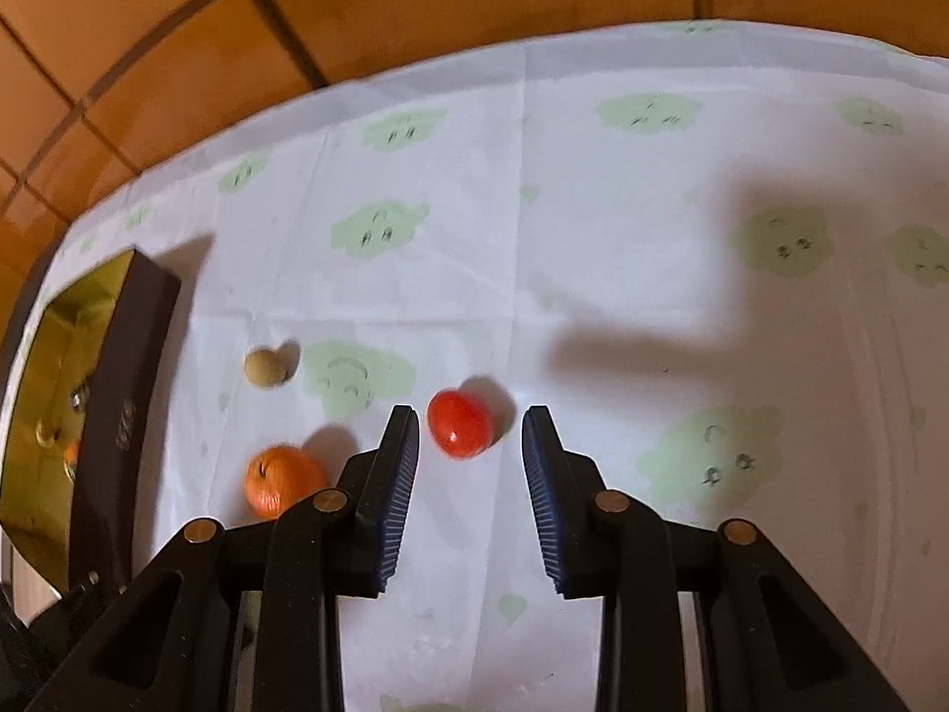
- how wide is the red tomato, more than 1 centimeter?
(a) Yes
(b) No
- a
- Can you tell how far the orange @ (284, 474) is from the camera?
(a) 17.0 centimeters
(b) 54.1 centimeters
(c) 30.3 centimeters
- a
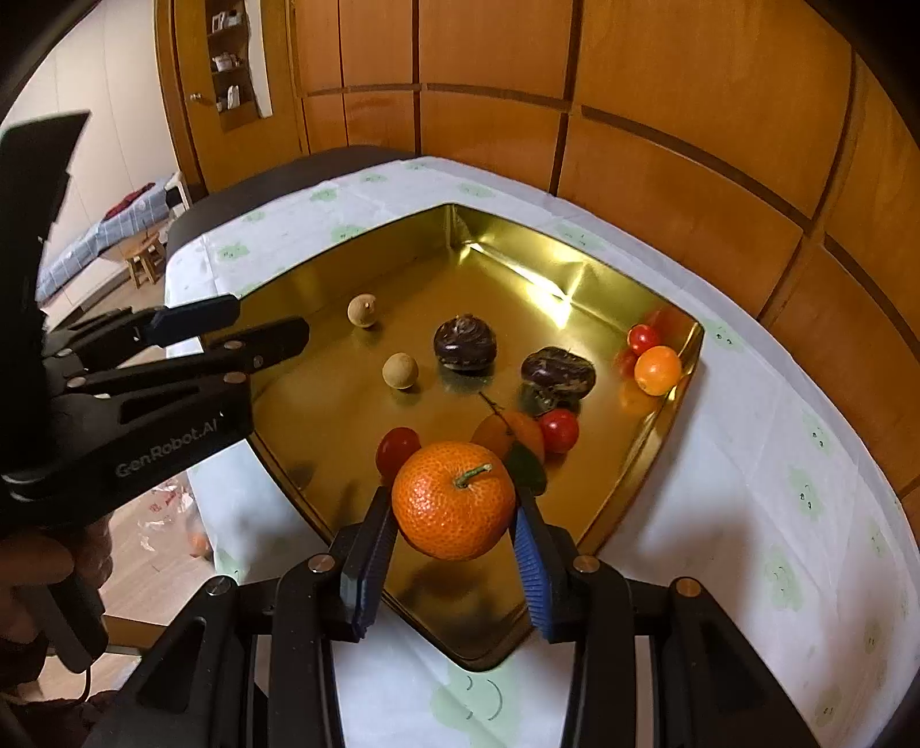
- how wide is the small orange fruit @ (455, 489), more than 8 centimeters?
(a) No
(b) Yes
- a
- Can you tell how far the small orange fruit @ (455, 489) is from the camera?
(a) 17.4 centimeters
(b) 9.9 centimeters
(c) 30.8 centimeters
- b
